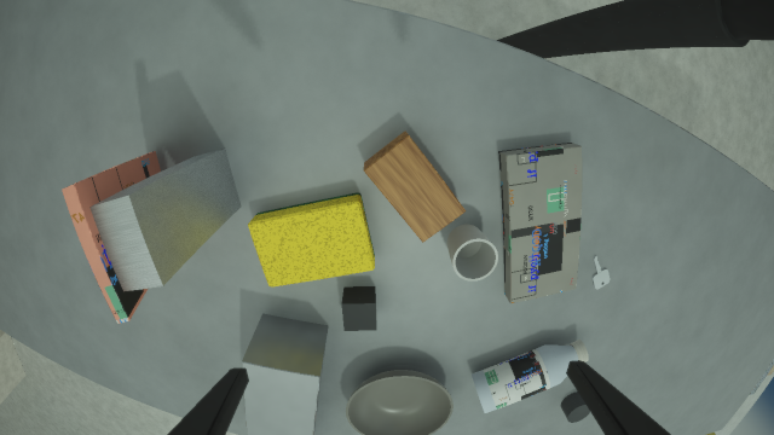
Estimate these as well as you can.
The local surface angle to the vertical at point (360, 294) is 0 deg.
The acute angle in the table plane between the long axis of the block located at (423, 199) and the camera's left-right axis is 52 deg.
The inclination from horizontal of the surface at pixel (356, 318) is 0 deg.
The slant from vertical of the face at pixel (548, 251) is 90 deg.
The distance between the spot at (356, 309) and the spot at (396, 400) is 17.2 cm.
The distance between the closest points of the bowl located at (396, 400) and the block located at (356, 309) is 6.4 cm.
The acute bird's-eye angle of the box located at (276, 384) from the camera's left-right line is 79 deg.
